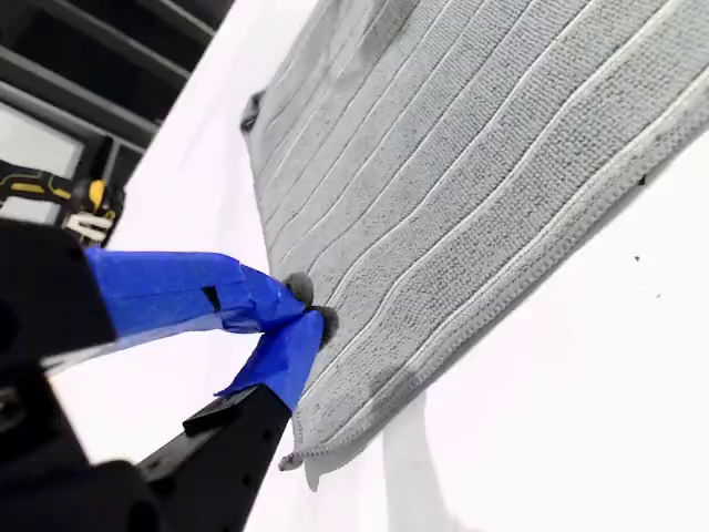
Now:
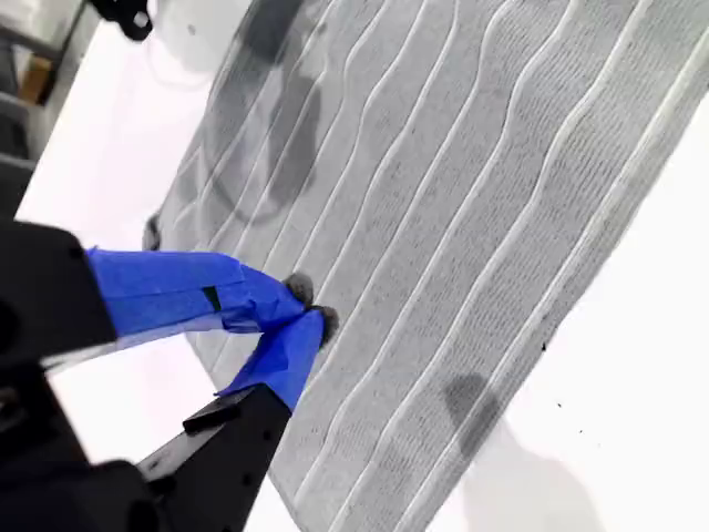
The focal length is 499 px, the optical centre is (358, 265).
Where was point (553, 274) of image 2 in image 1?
[677, 92]
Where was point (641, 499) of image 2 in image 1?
out of view
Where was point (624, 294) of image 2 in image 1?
out of view
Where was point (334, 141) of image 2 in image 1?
out of view
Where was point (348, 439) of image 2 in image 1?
[353, 300]
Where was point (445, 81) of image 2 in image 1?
out of view
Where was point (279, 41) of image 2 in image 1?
out of view
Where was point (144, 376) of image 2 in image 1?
[206, 234]
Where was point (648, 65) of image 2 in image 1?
out of view
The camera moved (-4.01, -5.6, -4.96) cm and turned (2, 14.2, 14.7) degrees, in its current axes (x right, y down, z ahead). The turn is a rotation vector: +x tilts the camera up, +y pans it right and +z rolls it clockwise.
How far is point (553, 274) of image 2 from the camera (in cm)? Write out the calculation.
Match in image 1: (677, 92)
Lens distortion: small
Without the rotation = (677, 92) rotated by (-2, -14.2, -14.7) degrees = (479, 76)
Shift in y = 76 - 274 = -198 px
Pixels from centre = 76 - 265 = -189 px
Depth = (focal length * move down - pixels from centre * move ahead) / shift = (499 * (-5.6) - (-189) * (-4.96)) / (-198) = (-2794.4 - 937.44) / (-198) = -3731.84 / (-198) = 18.8 cm
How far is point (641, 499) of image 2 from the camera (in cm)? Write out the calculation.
Match in image 1: out of view, so can't triangulate
Depth by eye ~ 15.9 cm
